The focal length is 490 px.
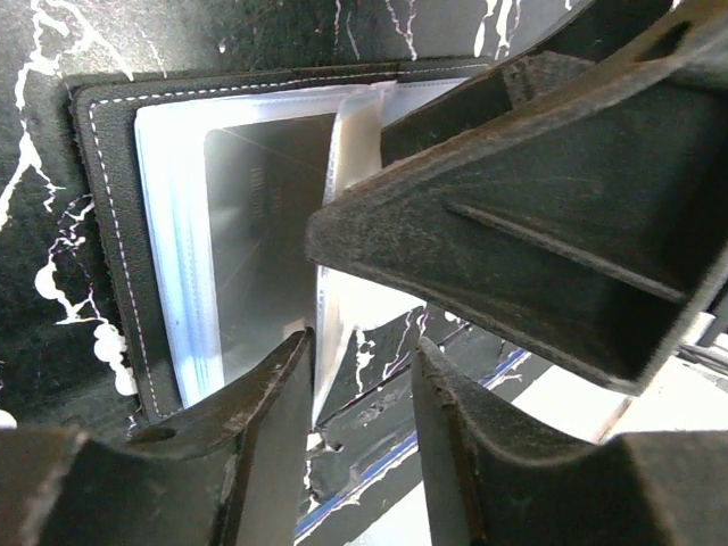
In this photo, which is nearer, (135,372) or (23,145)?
(23,145)

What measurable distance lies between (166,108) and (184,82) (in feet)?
0.038

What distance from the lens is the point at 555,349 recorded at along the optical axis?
0.103 m

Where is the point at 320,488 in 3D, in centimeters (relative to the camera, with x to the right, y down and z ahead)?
(-2.3, 11.5, 25.9)

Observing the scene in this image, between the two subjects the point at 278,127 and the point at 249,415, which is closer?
the point at 249,415

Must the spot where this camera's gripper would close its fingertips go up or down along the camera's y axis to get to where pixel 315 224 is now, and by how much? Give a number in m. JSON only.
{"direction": "up", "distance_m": 0.030}

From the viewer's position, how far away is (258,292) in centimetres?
15.3

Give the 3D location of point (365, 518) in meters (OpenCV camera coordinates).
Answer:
(0.001, 0.153, 0.305)

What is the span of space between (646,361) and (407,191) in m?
0.059

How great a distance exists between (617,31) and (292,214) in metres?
0.106

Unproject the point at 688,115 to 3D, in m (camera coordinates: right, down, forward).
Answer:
(0.058, -0.028, 0.086)

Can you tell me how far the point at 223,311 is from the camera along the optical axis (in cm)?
14.6

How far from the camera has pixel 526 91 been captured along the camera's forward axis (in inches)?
5.74

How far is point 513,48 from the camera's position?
0.682ft

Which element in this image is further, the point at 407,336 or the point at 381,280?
the point at 407,336

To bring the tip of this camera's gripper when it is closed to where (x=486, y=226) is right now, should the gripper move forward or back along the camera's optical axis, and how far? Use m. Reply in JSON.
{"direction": "back", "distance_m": 0.044}

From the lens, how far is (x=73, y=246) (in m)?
0.122

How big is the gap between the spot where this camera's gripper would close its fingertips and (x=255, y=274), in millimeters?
37

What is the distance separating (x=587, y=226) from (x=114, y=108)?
0.106 meters

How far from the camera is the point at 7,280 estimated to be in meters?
0.115

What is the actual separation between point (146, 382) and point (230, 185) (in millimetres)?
68

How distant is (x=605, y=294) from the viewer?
10.6cm

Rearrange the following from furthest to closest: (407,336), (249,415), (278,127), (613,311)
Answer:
(407,336) > (278,127) > (613,311) > (249,415)

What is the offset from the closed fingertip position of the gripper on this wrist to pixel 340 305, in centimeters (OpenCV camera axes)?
(-0.8, -0.7, 3.8)

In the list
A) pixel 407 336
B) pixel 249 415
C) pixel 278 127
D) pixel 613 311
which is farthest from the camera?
pixel 407 336

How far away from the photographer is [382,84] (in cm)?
16.1

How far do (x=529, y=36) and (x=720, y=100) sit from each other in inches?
5.86
